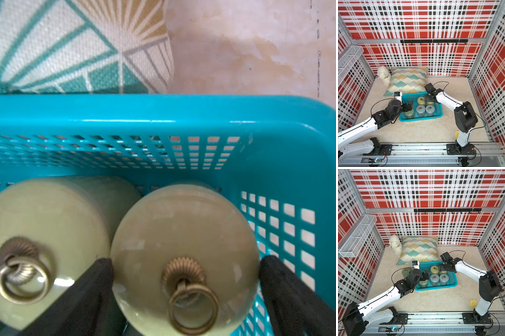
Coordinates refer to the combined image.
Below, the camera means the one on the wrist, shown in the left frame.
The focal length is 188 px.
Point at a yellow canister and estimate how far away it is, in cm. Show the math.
Location: (183, 227)
Edges: (111, 259), (260, 259)
Size in pixels = 260 - 111 = 149 px
Physical size: about 7.6 cm
Distance = focal length * physical size / size in pixels = 188 * 7.6 / 149 = 9.6 cm
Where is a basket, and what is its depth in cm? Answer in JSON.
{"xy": [146, 113], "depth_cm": 8.5}
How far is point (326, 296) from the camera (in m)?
0.086
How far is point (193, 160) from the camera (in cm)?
14.2
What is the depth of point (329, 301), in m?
0.085
